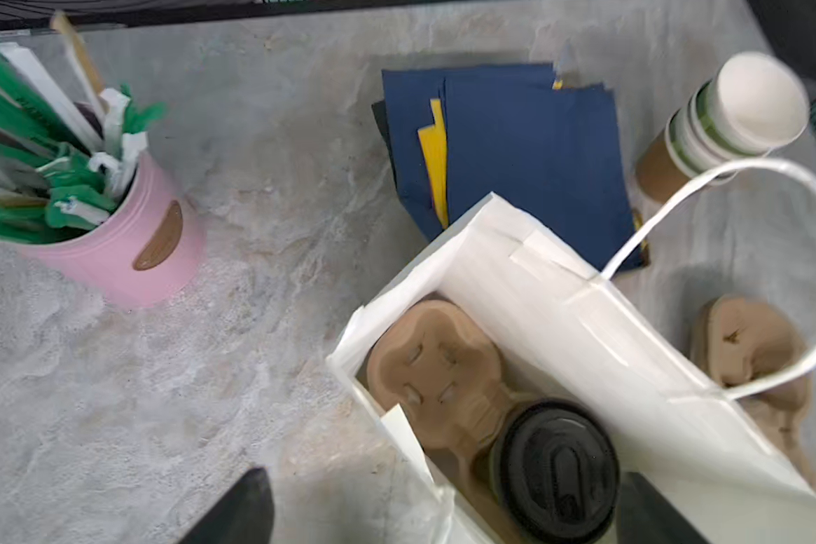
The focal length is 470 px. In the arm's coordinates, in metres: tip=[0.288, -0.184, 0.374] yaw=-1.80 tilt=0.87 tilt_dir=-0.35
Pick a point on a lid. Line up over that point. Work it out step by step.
Lid: pixel (558, 472)
Going straight down, the gripper lands at: (380, 446)
Error right in the picture ≈ 0.113 m
Error up in the picture ≈ -0.014 m
Picture right, in the arm's axes = (cos(yaw), sin(yaw)) = (cos(-1.80), sin(-1.80)) = (-0.227, -0.974)
Picture up, in the arm's axes = (-sin(yaw), cos(yaw)) = (0.974, -0.227)
Move = error right × picture right + error up × picture up = 0.113 × (-0.227, -0.974) + (-0.014) × (0.974, -0.227) = (-0.039, -0.107) m
Target = tip + move = (0.288, -0.184) + (-0.039, -0.107) = (0.249, -0.291) m
Distance to move = √((-0.039)² + (-0.107)²) = 0.114 m
Lined up before the move (within 0.02 m)? 0.114 ≥ 0.02, so no
